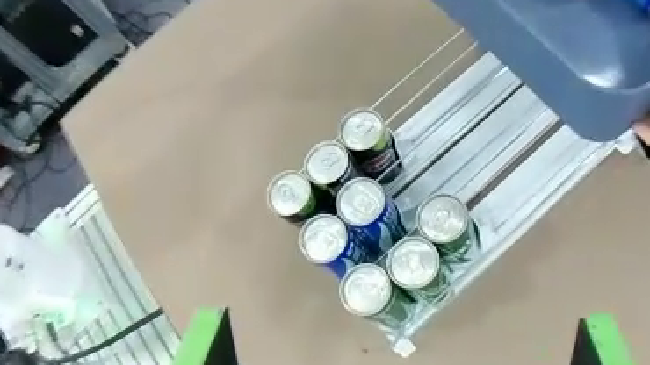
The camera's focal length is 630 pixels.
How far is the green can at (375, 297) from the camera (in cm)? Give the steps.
True size ≈ 4.3 cm
Opposite edges: (359, 314), (390, 283)
Size in the image = √((390 - 359)² + (314 - 283)²) = 44 px
Depth = focal length · true size / size in the image = 630 · 4.3 / 44 = 61.6 cm
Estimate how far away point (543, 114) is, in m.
0.783
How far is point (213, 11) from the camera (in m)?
0.985
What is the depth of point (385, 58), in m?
0.875
